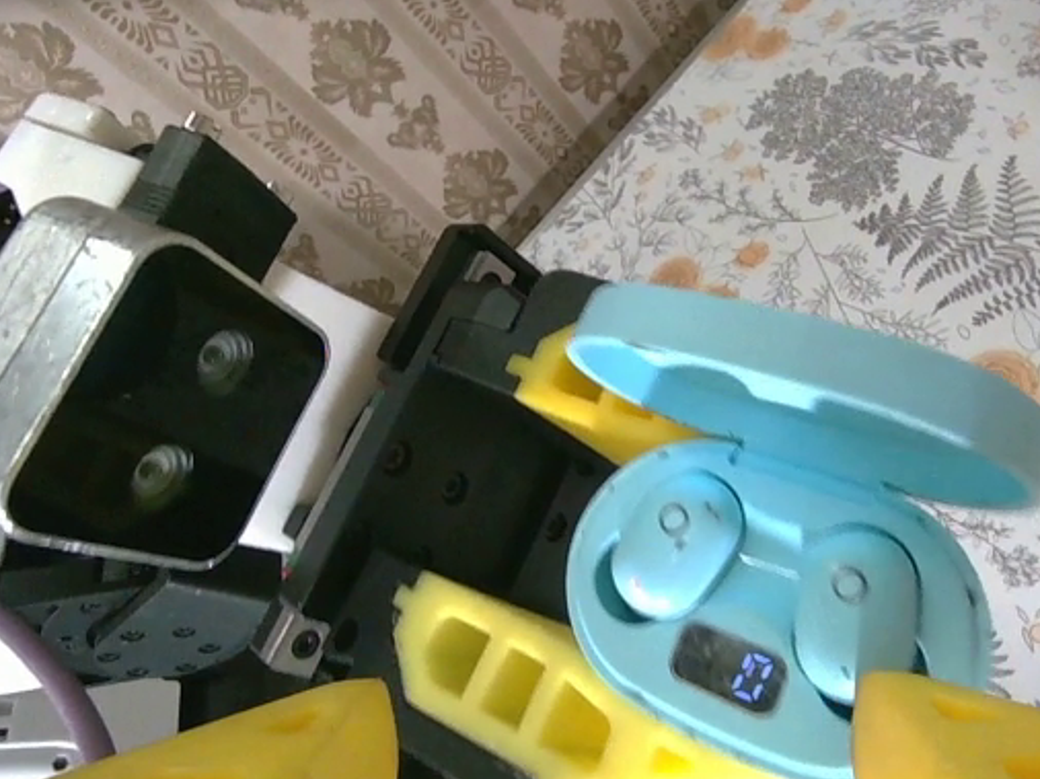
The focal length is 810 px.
What's the depth of the case at (x=794, y=617) in this frame? Use cm. Round it. Write numbers in words.
Ten centimetres

distance camera the small display at (x=726, y=669)
Use cm. Round it. Write numbers in words.
Ten centimetres

